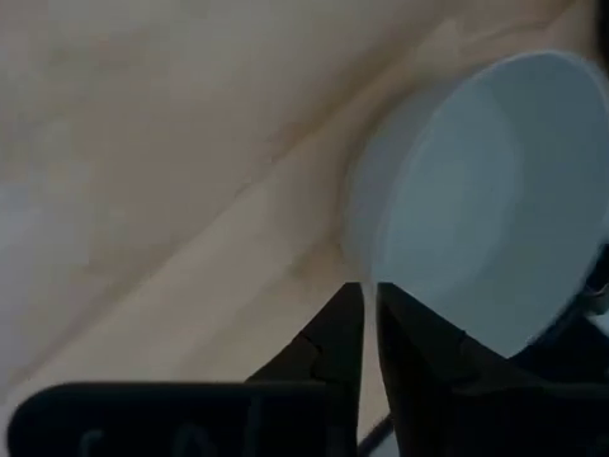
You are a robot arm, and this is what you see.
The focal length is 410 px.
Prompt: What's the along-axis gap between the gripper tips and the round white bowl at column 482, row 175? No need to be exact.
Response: The approach-axis offset between the TCP and the round white bowl is 6 inches.

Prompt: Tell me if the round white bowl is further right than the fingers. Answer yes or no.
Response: yes

